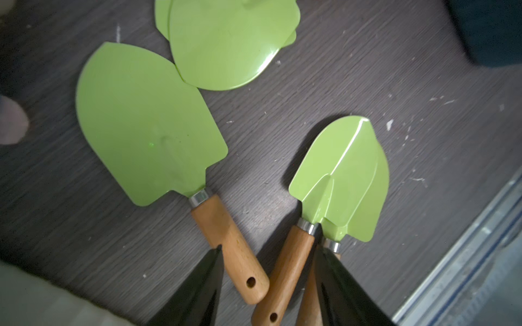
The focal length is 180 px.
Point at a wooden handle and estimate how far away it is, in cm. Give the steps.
Location: (211, 215)
Edges: (203, 202), (262, 298)
Apparent size = √((262 - 203)² + (298 - 202)²) = 113 px
True size ≈ 7.7 cm
Depth = focal length · true size / apparent size = 180 · 7.7 / 113 = 12.3 cm
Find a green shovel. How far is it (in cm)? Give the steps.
Location: (149, 128)
Edges: (94, 52), (268, 282)
Apparent size = √((268 - 94)² + (282 - 52)²) = 288 px
True size ≈ 18.3 cm
Depth = focal length · true size / apparent size = 180 · 18.3 / 288 = 11.4 cm
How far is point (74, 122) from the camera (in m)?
0.118
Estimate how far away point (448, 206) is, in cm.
22.6
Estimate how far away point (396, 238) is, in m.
0.208
